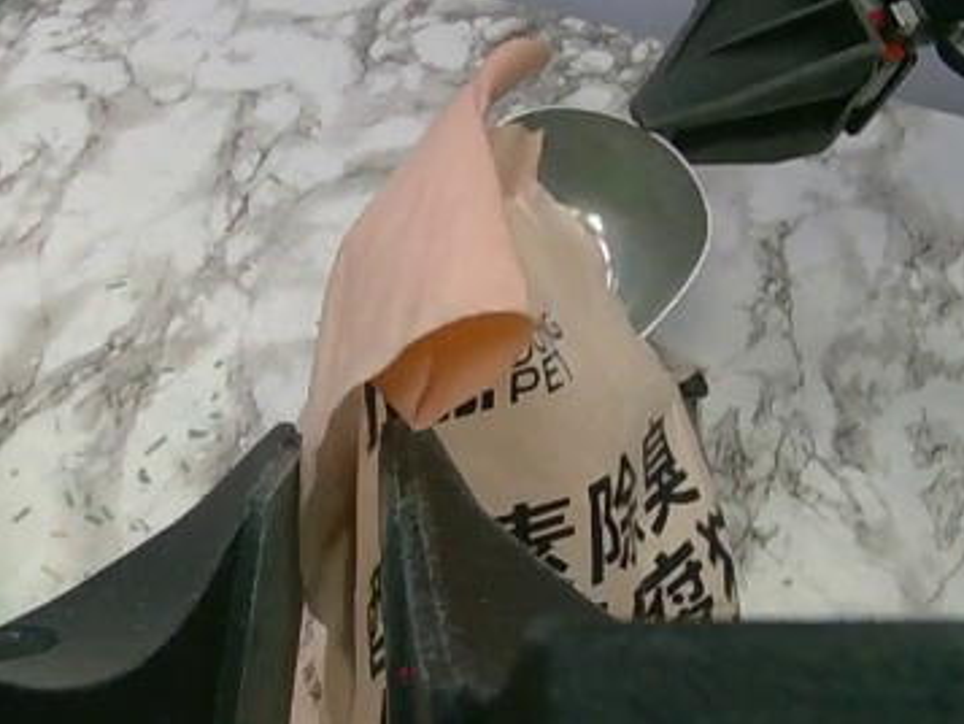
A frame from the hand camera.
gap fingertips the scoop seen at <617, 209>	22 cm
